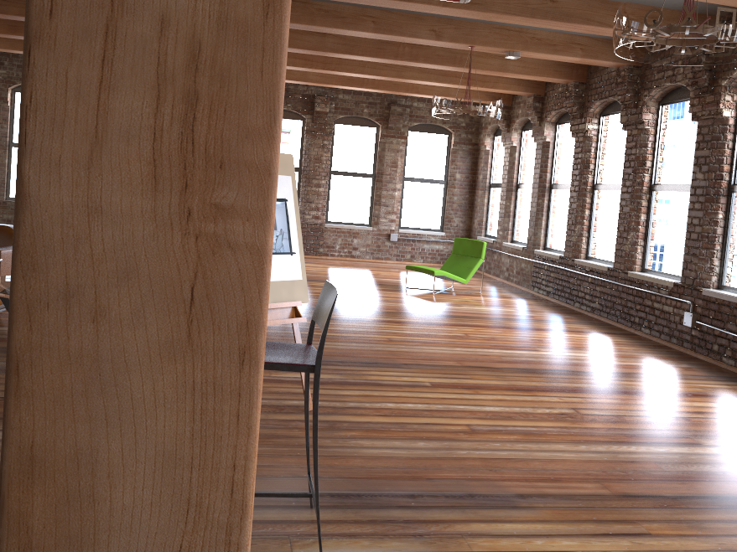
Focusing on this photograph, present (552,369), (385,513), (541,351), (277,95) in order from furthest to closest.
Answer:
(541,351)
(552,369)
(385,513)
(277,95)

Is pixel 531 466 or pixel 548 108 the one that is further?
pixel 548 108

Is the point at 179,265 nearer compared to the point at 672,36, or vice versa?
the point at 179,265

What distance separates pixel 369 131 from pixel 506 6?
7982 millimetres

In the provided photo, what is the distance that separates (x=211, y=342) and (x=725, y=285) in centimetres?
738

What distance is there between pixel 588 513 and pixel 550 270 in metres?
7.91

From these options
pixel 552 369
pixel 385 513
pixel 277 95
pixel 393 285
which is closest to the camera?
pixel 277 95

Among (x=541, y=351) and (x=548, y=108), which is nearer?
(x=541, y=351)

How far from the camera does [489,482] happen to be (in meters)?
3.68

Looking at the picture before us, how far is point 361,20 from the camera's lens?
26.4ft

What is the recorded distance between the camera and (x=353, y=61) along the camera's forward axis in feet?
36.0

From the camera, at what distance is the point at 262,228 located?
2.90 feet

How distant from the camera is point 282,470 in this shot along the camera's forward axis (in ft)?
11.9

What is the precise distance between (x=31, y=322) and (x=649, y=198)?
873 centimetres

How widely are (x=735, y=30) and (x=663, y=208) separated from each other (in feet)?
16.0

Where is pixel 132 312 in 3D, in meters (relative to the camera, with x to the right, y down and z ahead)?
(-0.28, 0.04, 0.87)

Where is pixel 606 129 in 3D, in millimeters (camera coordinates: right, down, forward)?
(3221, -1983, 9904)

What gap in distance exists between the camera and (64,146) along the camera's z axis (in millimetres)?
838

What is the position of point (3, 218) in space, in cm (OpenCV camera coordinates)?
(-665, -106, 1362)

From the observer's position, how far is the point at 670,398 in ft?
18.5

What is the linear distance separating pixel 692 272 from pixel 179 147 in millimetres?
7550

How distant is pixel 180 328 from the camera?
89 centimetres

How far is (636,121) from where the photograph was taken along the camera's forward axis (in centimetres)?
873
